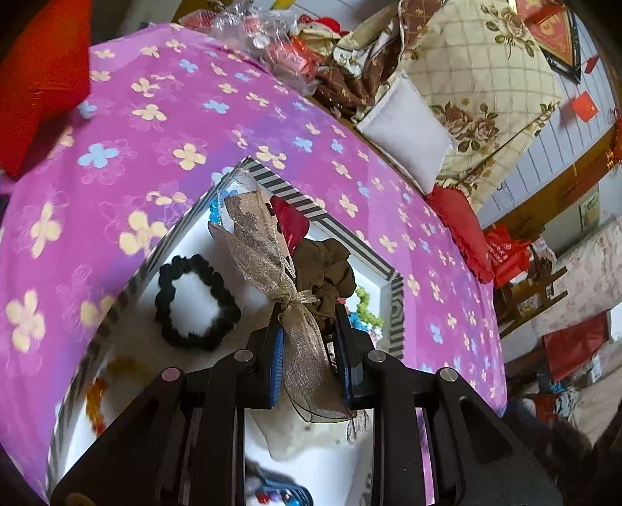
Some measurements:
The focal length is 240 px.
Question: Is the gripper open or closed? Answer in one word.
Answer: Open

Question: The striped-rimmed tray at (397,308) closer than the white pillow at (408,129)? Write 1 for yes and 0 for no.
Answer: 1

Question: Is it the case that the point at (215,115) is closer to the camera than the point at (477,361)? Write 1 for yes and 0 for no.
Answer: 1

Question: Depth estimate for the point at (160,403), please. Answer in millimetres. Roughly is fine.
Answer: 48 millimeters

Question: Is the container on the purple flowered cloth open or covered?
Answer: Open at the top

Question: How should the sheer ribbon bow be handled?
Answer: Grip it gently at the knot to avoid snagging the fabric

